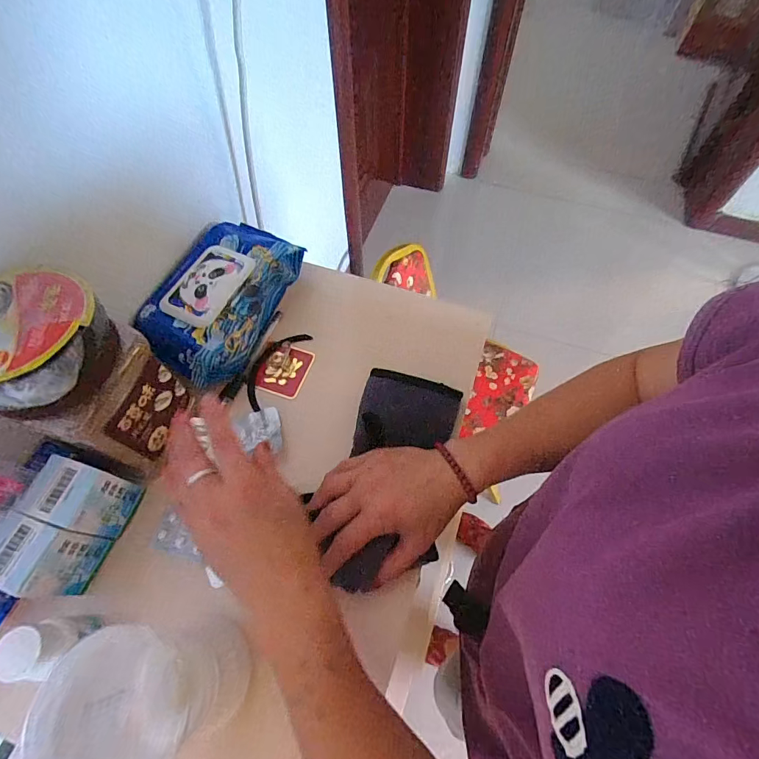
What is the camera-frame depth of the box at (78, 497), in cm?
34.0
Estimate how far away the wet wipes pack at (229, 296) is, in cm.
45.4
